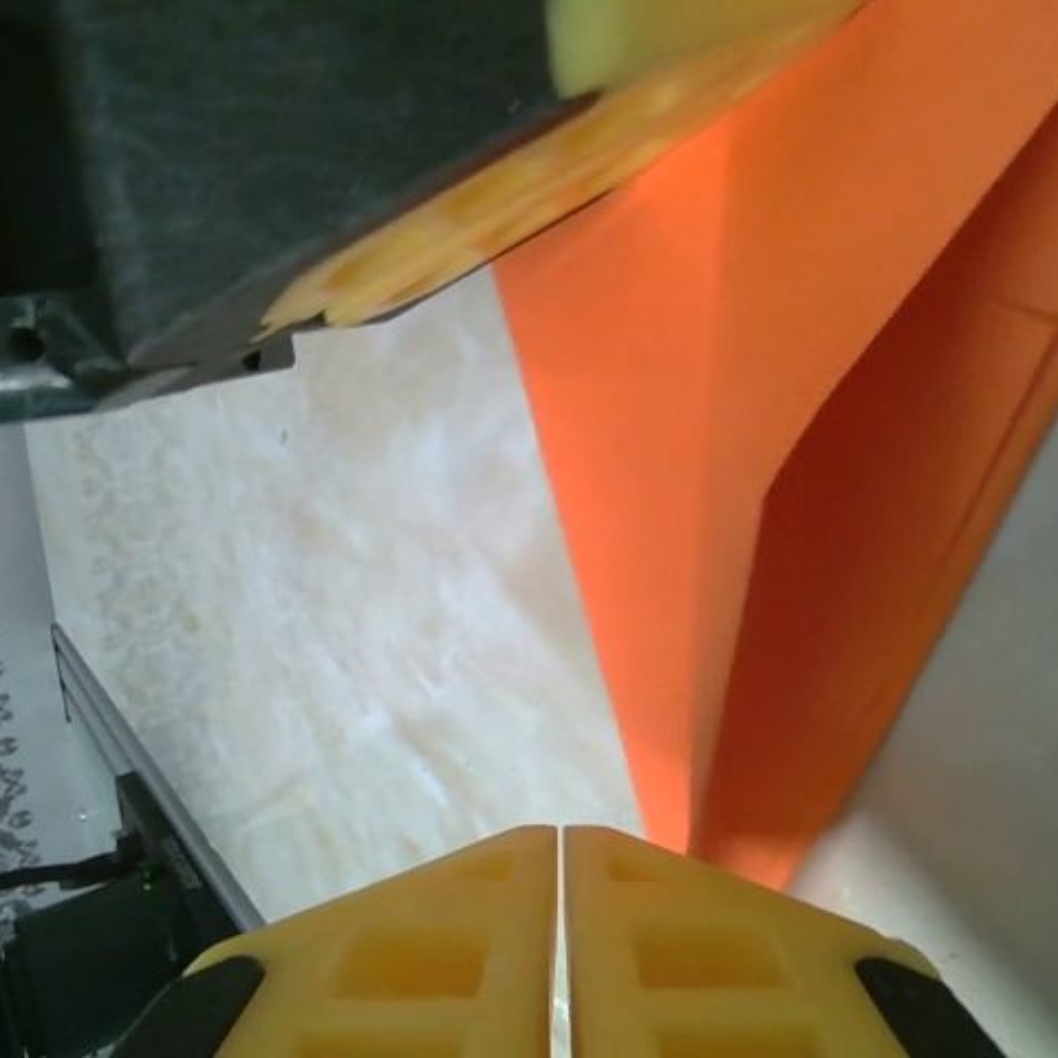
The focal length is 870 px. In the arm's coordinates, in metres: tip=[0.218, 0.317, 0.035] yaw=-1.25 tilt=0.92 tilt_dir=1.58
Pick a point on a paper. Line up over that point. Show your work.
Paper: pixel (823, 375)
Going straight down, the gripper lands at: (726, 790)
Gap right in the image ≈ 0.012 m
Gap up in the image ≈ 0.052 m
Image right, in the arm's axes = (cos(yaw), sin(yaw)) = (cos(-1.25), sin(-1.25)) = (0.315, -0.949)
Image up, in the arm's axes = (-sin(yaw), cos(yaw)) = (0.949, 0.315)
Move = gap right * image right + gap up * image up = 0.012 * (0.315, -0.949) + 0.052 * (0.949, 0.315) = (0.053, 0.005) m
Target = tip + move = (0.218, 0.317) + (0.053, 0.005) = (0.271, 0.322) m
Length of the move = sqrt(0.053^2 + 0.005^2) = 0.053 m
Already lined up (within 0.02 m)? 0.053 >= 0.02, so no
